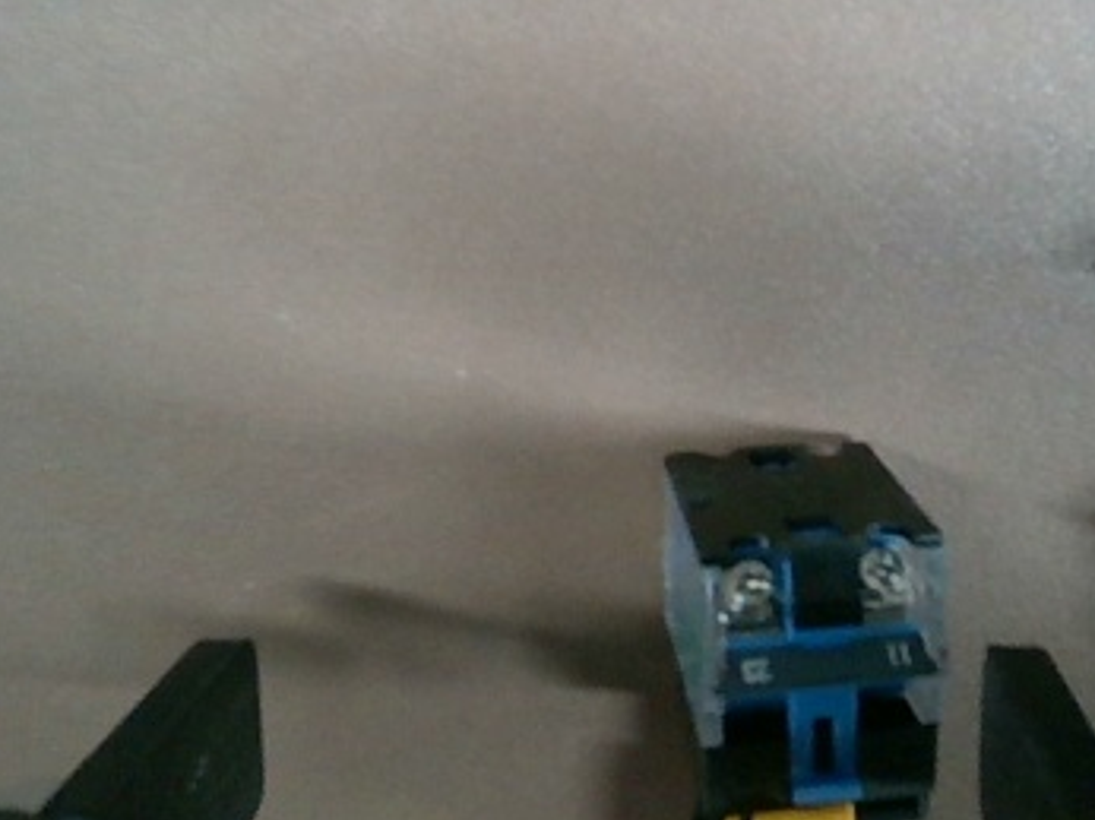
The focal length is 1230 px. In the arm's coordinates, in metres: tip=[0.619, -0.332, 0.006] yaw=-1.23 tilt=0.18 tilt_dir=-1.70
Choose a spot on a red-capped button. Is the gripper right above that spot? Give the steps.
Red-capped button: pixel (808, 707)
Where the gripper would land: (613, 674)
Error right in the image ≈ 0.020 m
Error up in the image ≈ 0.012 m (measured in the arm's xy plane; from this camera angle, the point appears below the landing spot)
Image right, in the arm's axes = (cos(yaw), sin(yaw)) = (cos(-1.23), sin(-1.23)) = (0.334, -0.942)
Image up, in the arm's axes = (-sin(yaw), cos(yaw)) = (0.942, 0.334)
Move = error right × image right + error up × image up = 0.020 × (0.334, -0.942) + 0.012 × (0.942, 0.334) = (0.018, -0.015) m
Target = tip + move = (0.619, -0.332) + (0.018, -0.015) = (0.637, -0.347) m
Length of the move = √(0.018² + (-0.015)²) = 0.023 m
Lined up (within 0.02 m)? 0.023 ≥ 0.02, so no
